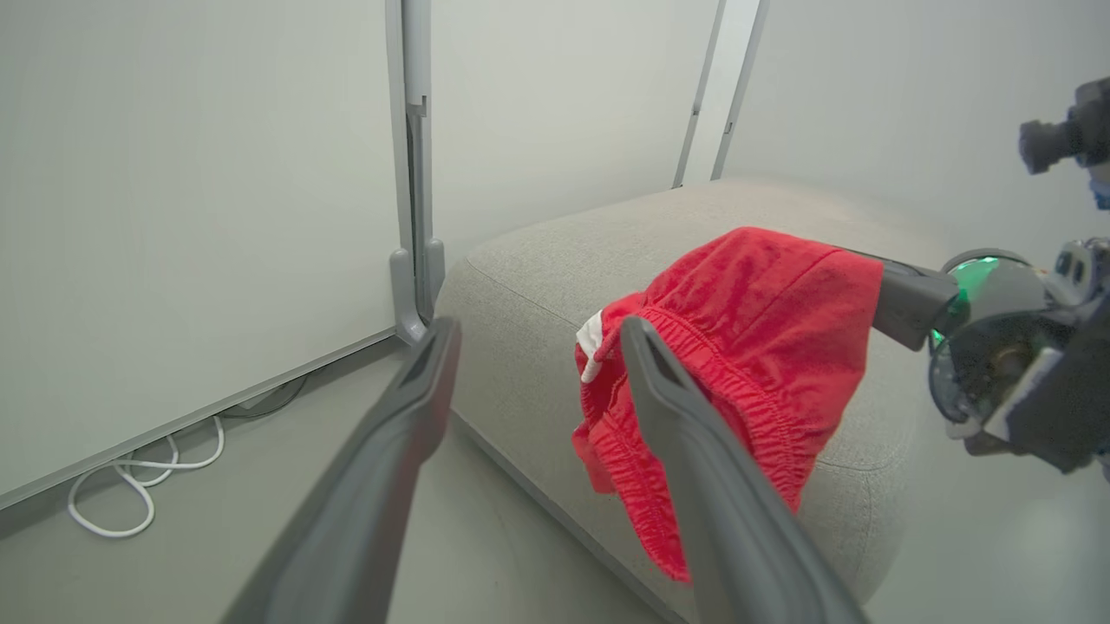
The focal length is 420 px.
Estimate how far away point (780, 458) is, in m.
0.157
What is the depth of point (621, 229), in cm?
61.6
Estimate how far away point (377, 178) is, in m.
0.687
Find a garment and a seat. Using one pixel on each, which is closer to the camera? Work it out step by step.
Garment: pixel (757, 308), depth ≈ 17.2 cm
Seat: pixel (525, 289), depth ≈ 48.8 cm
Depths: 17.2 < 48.8
Closer to the camera: garment
